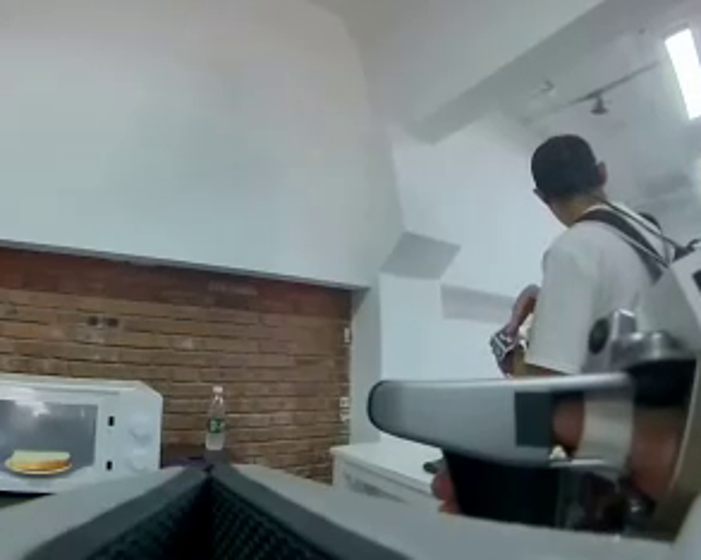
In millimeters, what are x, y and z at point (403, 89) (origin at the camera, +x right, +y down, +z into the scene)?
(298, -920, 1748)

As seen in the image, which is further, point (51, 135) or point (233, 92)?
point (233, 92)

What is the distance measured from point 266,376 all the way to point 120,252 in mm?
758

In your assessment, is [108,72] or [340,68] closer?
[108,72]

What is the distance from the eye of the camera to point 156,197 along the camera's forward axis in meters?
1.11

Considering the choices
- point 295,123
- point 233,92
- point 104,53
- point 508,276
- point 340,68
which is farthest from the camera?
point 508,276

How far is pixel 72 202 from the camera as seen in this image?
91.2 centimetres

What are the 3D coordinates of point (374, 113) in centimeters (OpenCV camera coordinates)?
(15.9, -86.6, 188.7)

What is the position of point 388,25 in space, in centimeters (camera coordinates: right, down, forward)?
(29.2, -136.6, 183.1)

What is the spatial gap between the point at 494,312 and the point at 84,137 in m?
2.35

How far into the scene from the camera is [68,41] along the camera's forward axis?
960mm

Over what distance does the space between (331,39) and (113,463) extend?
88.55 inches

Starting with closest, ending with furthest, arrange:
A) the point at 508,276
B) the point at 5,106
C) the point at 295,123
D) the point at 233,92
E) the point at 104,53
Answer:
the point at 5,106
the point at 104,53
the point at 233,92
the point at 295,123
the point at 508,276

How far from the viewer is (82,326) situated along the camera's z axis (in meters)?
0.97

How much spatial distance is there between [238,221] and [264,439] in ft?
2.87

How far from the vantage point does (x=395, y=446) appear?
1453mm

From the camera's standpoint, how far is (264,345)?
142.6cm

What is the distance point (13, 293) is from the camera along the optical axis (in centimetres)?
83.3

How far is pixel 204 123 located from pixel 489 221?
6.170ft

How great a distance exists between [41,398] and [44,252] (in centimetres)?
66.8

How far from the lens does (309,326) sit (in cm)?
159.0

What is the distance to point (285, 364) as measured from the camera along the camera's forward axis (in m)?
1.48
